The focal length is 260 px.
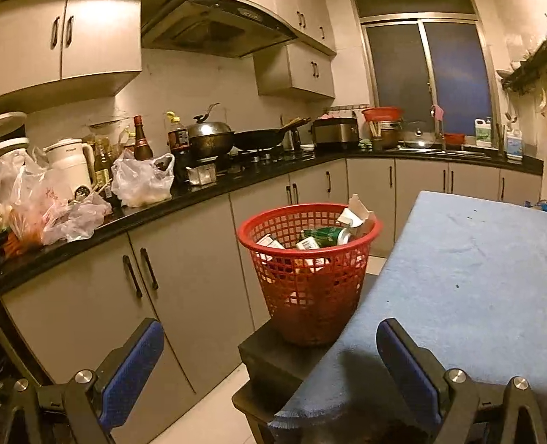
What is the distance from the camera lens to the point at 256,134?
129.6 centimetres

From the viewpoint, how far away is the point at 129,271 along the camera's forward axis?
0.611 metres

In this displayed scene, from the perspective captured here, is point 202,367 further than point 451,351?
Yes

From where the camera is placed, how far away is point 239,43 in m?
1.277

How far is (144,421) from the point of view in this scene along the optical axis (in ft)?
2.018

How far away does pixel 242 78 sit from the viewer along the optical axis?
63.50 inches

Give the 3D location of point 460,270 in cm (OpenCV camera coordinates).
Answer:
(26.5, 6.1, 29.2)

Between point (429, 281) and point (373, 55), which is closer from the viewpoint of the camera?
point (429, 281)

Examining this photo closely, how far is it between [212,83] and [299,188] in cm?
86.3

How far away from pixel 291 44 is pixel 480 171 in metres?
1.515

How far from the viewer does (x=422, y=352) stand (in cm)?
7.5

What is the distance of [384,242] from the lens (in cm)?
178.6

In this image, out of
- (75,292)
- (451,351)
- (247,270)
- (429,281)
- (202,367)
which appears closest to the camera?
(451,351)

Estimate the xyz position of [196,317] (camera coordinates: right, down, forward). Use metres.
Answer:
(-0.262, 0.320, 0.814)

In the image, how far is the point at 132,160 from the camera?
2.315 ft

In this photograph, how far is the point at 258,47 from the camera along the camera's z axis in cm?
138.5

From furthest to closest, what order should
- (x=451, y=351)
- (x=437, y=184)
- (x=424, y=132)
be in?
(x=424, y=132) > (x=437, y=184) > (x=451, y=351)

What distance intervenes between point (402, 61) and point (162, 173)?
7.189 feet

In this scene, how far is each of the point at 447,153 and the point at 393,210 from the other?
560mm

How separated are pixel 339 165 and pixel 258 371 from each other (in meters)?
1.522

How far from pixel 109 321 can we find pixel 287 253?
574 mm

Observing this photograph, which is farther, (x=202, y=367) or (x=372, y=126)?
(x=372, y=126)

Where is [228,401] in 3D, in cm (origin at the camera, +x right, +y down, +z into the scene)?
(-18.0, 70.7, 84.1)
